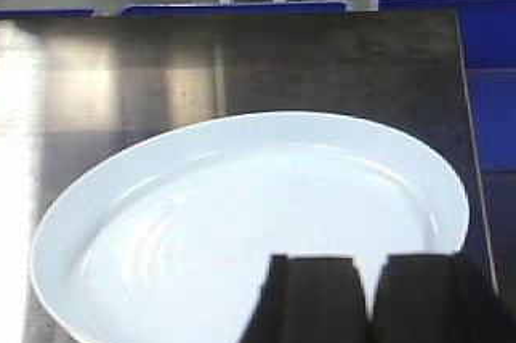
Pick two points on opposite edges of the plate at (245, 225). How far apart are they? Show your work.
True size ≈ 18.1 cm
Endpoints: (61, 323), (412, 138)
Size in pixels = √((412 - 61)² + (323 - 138)²) = 397 px
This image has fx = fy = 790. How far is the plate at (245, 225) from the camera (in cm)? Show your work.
Depth = focal length × true size / size in pixels = 790 × 18.1 / 397 = 36.0 cm
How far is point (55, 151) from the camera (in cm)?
44.9
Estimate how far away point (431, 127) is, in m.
0.451
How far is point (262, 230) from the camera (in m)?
0.365
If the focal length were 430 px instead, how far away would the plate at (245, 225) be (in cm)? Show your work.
Depth = focal length × true size / size in pixels = 430 × 18.1 / 397 = 19.6 cm
